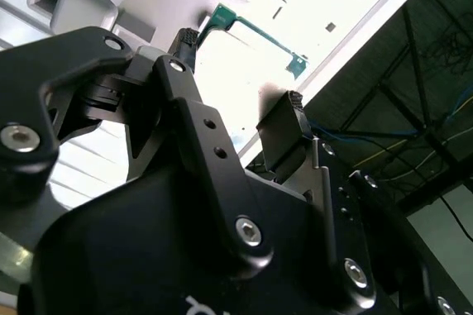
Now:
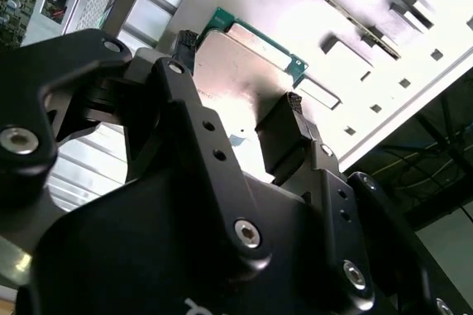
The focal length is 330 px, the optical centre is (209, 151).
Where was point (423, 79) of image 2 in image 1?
[350, 20]
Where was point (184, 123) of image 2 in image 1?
on the gripper
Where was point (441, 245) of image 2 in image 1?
[421, 237]
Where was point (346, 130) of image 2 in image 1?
hidden
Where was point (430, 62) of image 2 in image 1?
out of view
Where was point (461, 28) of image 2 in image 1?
out of view
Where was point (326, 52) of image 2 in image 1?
out of view
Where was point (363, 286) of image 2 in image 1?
on the gripper
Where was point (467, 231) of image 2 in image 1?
[447, 222]
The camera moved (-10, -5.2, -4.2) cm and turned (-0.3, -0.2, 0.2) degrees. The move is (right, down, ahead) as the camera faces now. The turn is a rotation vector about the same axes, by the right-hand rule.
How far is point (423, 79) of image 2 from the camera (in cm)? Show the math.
Same point in image 1: (350, 20)
Lens distortion: small
With the camera's turn undone = (350, 20) rotated by (0.3, 0.2, -0.2) degrees = (351, 17)
Shift in x = 351 - 423 = -72 px
Pixels from centre = 351 - 209 = 142 px
Depth = (focal length * move right - pixels from centre * move ahead) / shift = (330 * (-10) - 142 * (-4.2)) / (-72) = (-3300 - (-596.4)) / (-72) = -2703.6 / (-72) = 37.5 cm
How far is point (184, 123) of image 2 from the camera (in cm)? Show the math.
Same point in image 1: it moves with the camera, so can't triangulate
Estimated depth ≈ 8.8 cm
